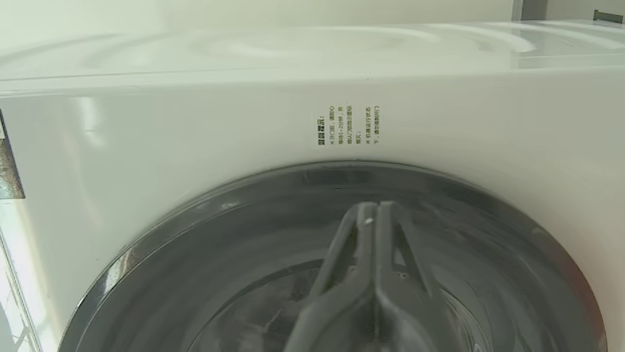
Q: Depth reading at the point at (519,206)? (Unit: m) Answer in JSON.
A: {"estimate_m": 0.390}
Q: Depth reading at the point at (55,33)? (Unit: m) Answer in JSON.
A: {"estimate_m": 0.955}
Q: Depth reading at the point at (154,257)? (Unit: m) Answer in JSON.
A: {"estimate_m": 0.392}
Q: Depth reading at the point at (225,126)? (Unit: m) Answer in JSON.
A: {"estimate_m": 0.383}
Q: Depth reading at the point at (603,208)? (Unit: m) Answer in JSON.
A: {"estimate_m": 0.389}
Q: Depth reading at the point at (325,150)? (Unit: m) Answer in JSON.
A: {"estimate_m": 0.385}
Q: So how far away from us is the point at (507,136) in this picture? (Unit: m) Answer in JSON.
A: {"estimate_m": 0.377}
